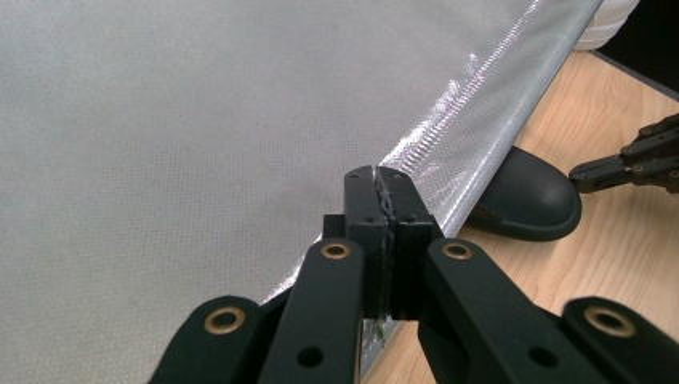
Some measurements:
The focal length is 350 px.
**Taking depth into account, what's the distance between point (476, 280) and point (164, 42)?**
Best guess: 163 mm.

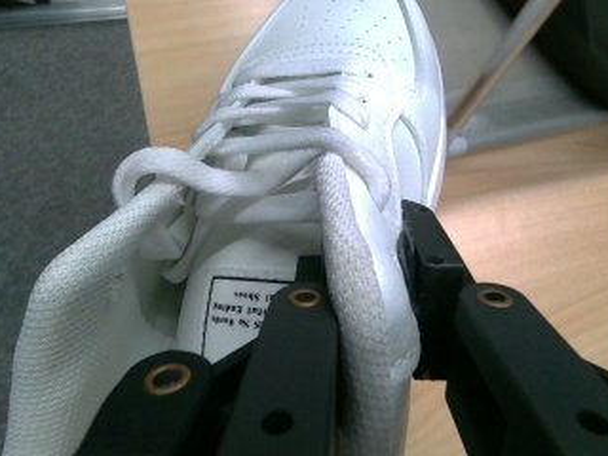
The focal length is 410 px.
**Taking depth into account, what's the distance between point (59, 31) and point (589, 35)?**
Best guess: 1106 mm.

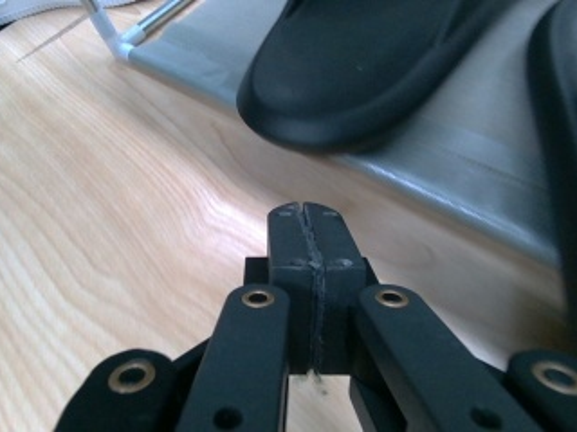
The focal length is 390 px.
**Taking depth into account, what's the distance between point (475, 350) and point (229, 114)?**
Best guess: 168 mm.

